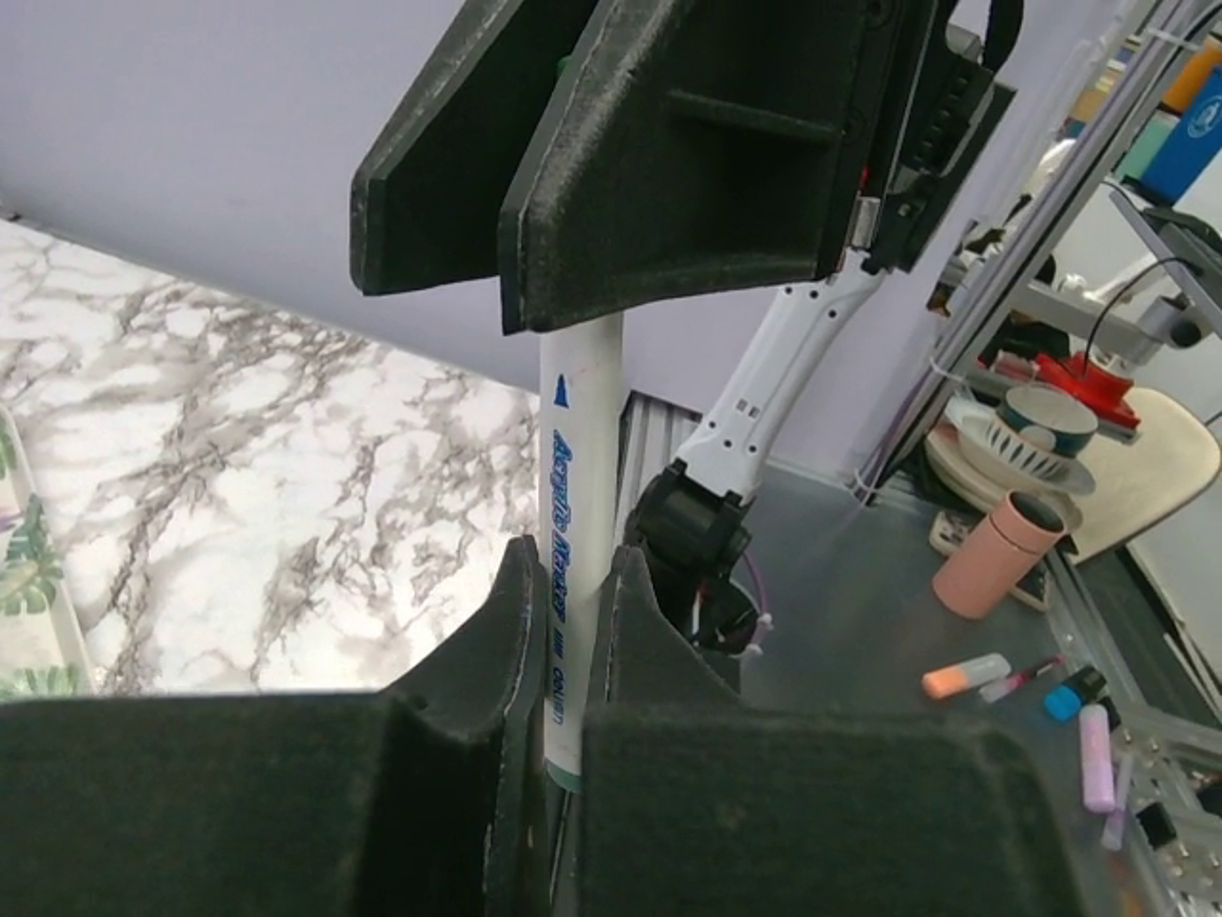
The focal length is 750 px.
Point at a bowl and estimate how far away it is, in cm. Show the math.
Position in the image: (1045, 415)
Opposite edges: (1008, 390), (1087, 443)
Size in the image = √((1087 − 1008)² + (443 − 390)²) = 95 px
Physical size ≈ 11.3 cm
Depth = focal length × physical size ÷ size in the image = 750 × 11.3 ÷ 95 = 89.2 cm
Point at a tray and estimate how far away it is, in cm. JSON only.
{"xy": [44, 660], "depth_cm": 45.2}
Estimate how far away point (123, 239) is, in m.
0.84
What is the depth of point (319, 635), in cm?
53.3
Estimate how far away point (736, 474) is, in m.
0.55
